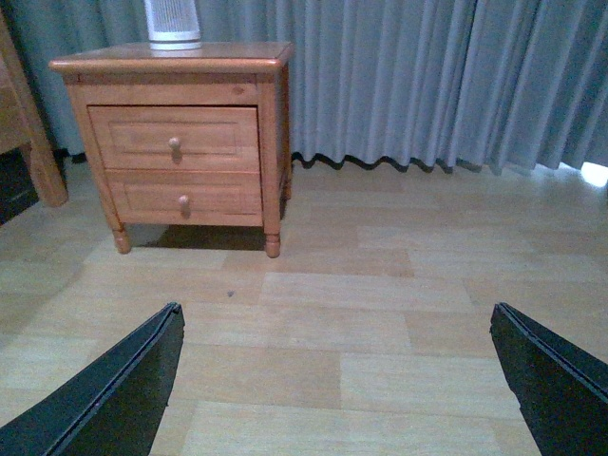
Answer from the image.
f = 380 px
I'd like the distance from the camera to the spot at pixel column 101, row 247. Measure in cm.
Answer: I'd estimate 109.0 centimetres.
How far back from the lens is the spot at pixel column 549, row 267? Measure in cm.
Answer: That's 100.2 centimetres.
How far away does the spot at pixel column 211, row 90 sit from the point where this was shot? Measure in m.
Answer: The spot at pixel column 211, row 90 sits about 0.786 metres away.
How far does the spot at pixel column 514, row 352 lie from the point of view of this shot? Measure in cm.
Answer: Roughly 9.1 centimetres from the viewpoint.
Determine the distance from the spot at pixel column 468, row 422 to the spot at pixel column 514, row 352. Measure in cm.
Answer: Just about 65.3 centimetres.
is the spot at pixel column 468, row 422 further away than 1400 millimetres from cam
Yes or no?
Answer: No.
